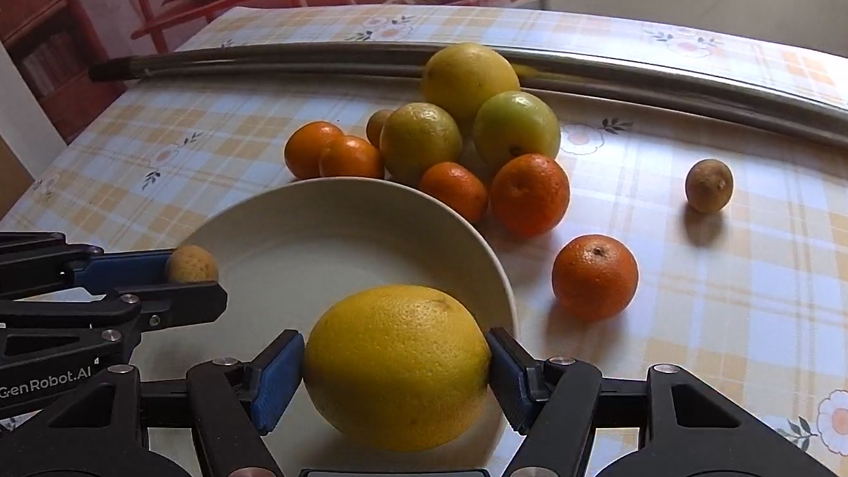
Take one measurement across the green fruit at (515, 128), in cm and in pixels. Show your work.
True span ≈ 4.7 cm
Opposite edges: (472, 138), (557, 119)
Span in pixels = √((557 − 472)² + (138 − 119)²) = 87 px
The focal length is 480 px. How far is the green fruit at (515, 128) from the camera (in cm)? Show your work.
Depth = focal length × true span ÷ span in pixels = 480 × 4.7 ÷ 87 = 25.9 cm
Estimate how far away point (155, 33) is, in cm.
85.4
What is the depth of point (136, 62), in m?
0.503
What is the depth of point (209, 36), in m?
0.552
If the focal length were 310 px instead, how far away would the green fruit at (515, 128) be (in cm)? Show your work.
Depth = focal length × true span ÷ span in pixels = 310 × 4.7 ÷ 87 = 16.7 cm
